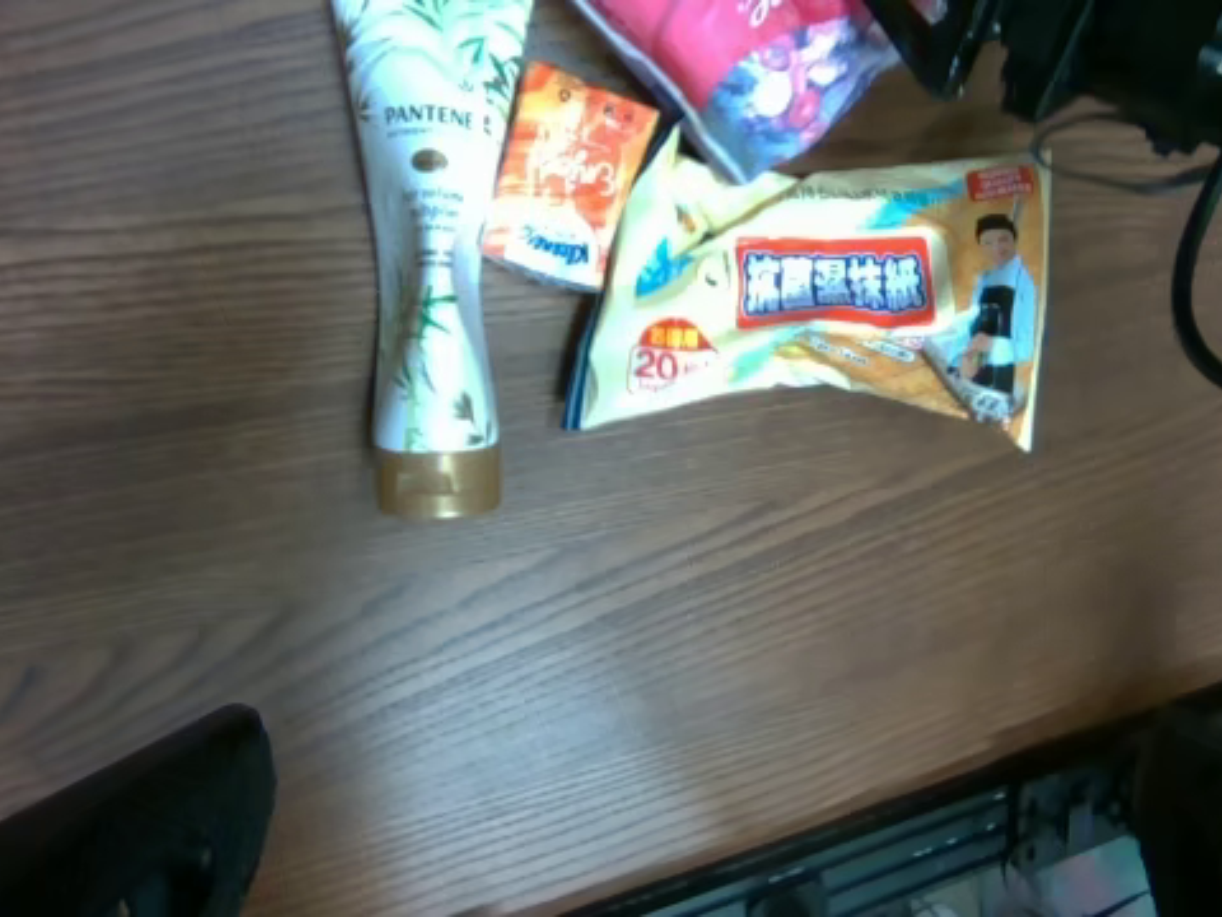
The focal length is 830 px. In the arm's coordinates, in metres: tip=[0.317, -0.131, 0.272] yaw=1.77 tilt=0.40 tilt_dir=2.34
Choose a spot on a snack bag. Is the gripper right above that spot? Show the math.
Snack bag: pixel (849, 281)
Where the gripper would land: (477, 407)
Offset right in the picture ≈ 0.155 m
Offset up in the picture ≈ 0.045 m
Picture right, in the arm's axes = (cos(yaw), sin(yaw)) = (cos(1.77), sin(1.77)) = (-0.198, 0.980)
Picture up, in the arm's axes = (-sin(yaw), cos(yaw)) = (-0.980, -0.198)
Move = offset right × picture right + offset up × picture up = 0.155 × (-0.198, 0.980) + 0.045 × (-0.980, -0.198) = (-0.075, 0.143) m
New position = tip + move = (0.317, -0.131) + (-0.075, 0.143) = (0.242, 0.012) m
Length of the move = √((-0.075)² + 0.143²) = 0.161 m
Lined up (within 0.02 m)? 0.161 ≥ 0.02, so no
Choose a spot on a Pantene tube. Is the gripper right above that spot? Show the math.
Pantene tube: pixel (428, 49)
Where the gripper would land: (477, 407)
Offset right in the picture ≈ -0.010 m
Offset up in the picture ≈ 0.124 m
Picture right, in the arm's axes = (cos(yaw), sin(yaw)) = (cos(1.77), sin(1.77)) = (-0.198, 0.980)
Picture up, in the arm's axes = (-sin(yaw), cos(yaw)) = (-0.980, -0.198)
Move = offset right × picture right + offset up × picture up = -0.010 × (-0.198, 0.980) + 0.124 × (-0.980, -0.198) = (-0.120, -0.034) m
New position = tip + move = (0.317, -0.131) + (-0.120, -0.034) = (0.197, -0.165) m
Length of the move = √((-0.120)² + (-0.034)²) = 0.125 m
Lined up (within 0.02 m)? 0.125 ≥ 0.02, so no
